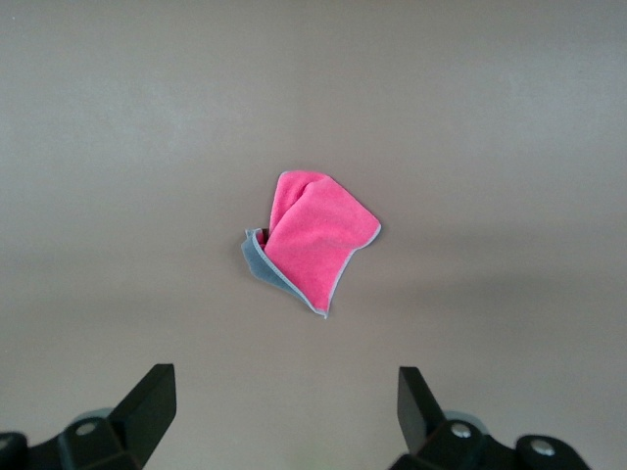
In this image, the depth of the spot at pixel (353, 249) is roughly 55.5 cm.
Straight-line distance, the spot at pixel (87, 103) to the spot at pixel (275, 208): 30.0 cm.
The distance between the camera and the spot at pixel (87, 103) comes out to 52.4 cm.
